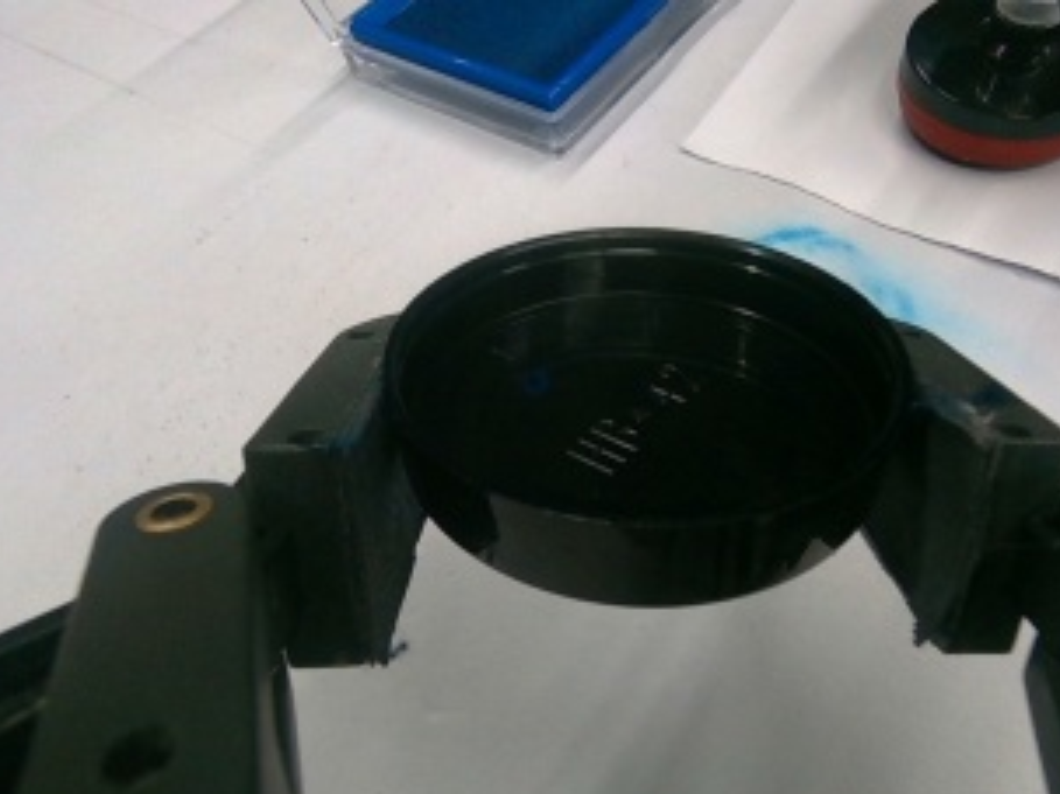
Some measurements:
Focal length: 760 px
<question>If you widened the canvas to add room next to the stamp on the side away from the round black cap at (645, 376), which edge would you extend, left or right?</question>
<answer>right</answer>
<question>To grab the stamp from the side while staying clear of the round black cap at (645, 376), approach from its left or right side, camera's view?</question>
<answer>right</answer>
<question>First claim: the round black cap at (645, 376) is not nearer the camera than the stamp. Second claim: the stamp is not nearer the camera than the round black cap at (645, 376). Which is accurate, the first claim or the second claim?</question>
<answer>the second claim</answer>
